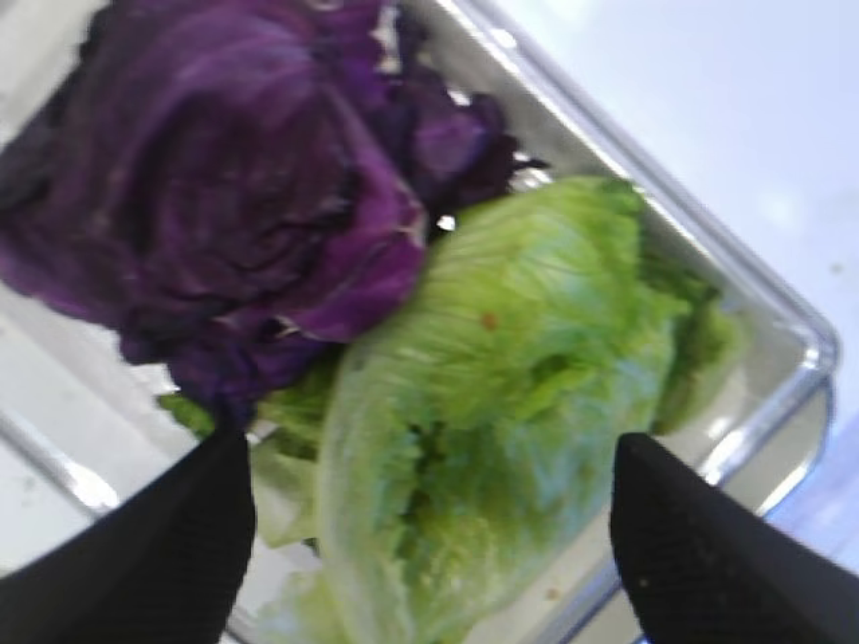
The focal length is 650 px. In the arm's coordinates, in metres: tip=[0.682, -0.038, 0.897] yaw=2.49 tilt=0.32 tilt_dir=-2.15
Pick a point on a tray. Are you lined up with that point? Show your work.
Tray: at (82, 415)
Spot straight below the gripper: (434, 434)
Error right in the image ≈ -0.102 m
Error up in the image ≈ -0.006 m, after correcting for the viewing angle (in raw pixels, the point is above the landing spot)
Image right, in the arm's axes = (cos(yaw), sin(yaw)) = (cos(2.49), sin(2.49)) = (-0.795, 0.606)
Image up, in the arm's axes = (-sin(yaw), cos(yaw)) = (-0.606, -0.795)
Move = error right · image right + error up · image up = -0.102 · (-0.795, 0.606) + (-0.006) · (-0.606, -0.795) = (0.085, -0.057) m
Target = tip + move = (0.682, -0.038) + (0.085, -0.057) = (0.767, -0.095) m
Length of the move = √(0.085² + (-0.057)²) = 0.102 m
Lined up (within 0.02 m)? 0.102 ≥ 0.02, so no
